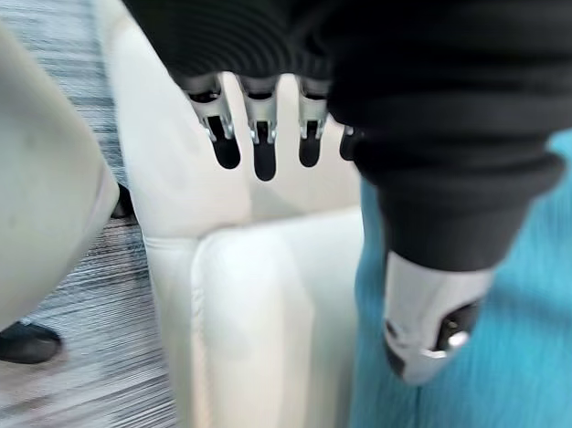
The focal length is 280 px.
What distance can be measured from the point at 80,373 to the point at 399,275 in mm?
707

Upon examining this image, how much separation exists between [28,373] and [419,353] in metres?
0.714

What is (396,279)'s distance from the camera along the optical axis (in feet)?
0.231

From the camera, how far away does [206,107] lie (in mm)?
135

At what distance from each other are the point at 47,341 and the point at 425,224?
0.669 m

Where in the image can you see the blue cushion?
(524, 361)

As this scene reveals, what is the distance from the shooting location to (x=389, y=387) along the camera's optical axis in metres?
0.119

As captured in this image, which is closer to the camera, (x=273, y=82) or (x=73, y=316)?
(x=273, y=82)

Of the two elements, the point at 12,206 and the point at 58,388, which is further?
the point at 58,388

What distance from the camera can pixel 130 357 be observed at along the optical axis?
1.904ft

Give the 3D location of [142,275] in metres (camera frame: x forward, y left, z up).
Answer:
(0.589, 0.304, -0.130)

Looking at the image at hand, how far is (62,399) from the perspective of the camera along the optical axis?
1.733 ft

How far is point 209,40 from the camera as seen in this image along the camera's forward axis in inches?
2.58

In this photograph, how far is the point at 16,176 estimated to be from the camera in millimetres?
174

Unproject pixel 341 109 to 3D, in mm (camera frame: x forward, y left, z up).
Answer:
(58, -12, 22)

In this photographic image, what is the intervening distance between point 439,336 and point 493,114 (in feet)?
0.184

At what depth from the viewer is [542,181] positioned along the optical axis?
1.91 inches

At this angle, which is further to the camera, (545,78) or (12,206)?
(12,206)
